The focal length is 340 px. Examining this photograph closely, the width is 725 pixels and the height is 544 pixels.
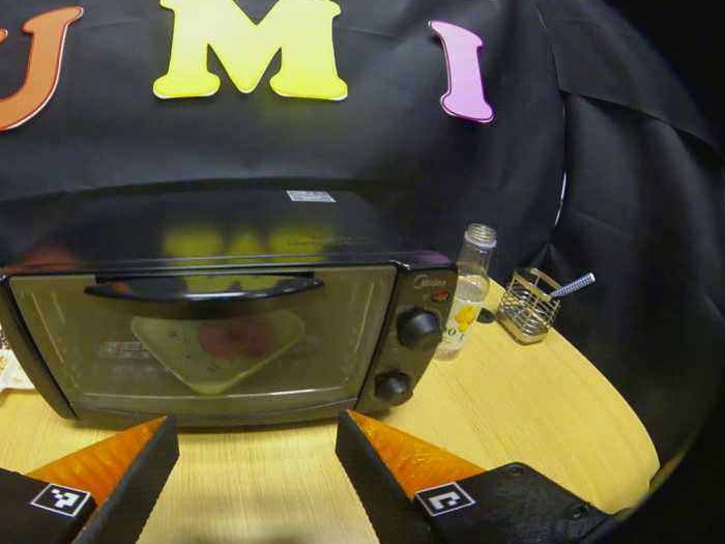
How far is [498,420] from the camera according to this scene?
317mm

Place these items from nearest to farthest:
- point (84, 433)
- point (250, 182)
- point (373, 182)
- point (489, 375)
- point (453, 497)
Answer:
1. point (453, 497)
2. point (84, 433)
3. point (489, 375)
4. point (250, 182)
5. point (373, 182)

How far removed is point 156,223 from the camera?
0.216 m

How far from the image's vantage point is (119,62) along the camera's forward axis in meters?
0.326

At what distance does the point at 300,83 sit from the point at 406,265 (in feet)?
1.568

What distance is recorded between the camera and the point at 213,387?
0.703 ft

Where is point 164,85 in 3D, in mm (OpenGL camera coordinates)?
(-287, 354, -384)

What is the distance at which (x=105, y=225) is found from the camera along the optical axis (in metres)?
0.203

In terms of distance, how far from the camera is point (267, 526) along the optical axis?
0.559 feet

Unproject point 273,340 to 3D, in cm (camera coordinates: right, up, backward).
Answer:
(-5.7, -5.1, -20.8)

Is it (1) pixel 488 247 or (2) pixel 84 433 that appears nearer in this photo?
(2) pixel 84 433

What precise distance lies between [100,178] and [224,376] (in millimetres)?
435

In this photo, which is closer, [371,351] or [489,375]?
[371,351]

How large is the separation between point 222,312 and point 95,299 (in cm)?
7.9

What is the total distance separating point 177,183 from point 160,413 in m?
0.404

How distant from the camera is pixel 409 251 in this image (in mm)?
226

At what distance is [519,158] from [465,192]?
21.8cm

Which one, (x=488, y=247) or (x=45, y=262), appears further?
(x=488, y=247)

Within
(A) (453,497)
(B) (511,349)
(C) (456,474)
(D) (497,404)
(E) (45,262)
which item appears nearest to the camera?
(A) (453,497)

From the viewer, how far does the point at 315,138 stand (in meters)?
0.534

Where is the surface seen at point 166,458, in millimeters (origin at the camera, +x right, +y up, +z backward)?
(-77, -93, -102)

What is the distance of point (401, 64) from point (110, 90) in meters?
0.543

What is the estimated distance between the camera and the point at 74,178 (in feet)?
1.166
